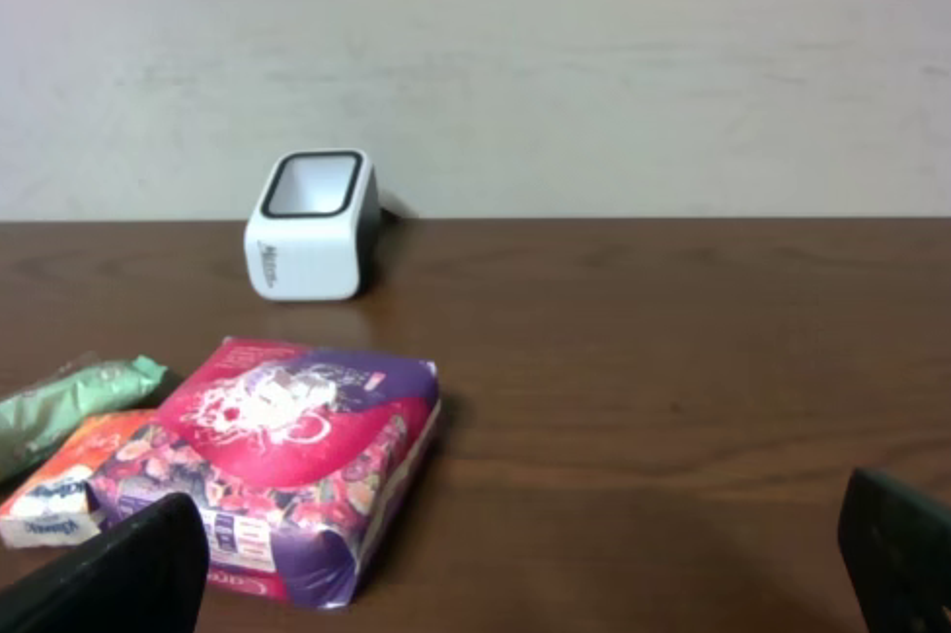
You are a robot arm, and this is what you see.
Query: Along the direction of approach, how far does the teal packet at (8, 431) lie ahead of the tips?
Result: Estimated 198 mm.
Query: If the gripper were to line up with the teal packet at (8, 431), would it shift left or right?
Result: Left, that's it.
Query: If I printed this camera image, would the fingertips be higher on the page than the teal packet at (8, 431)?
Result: No.
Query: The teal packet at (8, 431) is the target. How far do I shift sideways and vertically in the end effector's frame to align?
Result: Shift 262 mm left and 123 mm down.
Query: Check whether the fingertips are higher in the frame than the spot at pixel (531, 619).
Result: Yes.
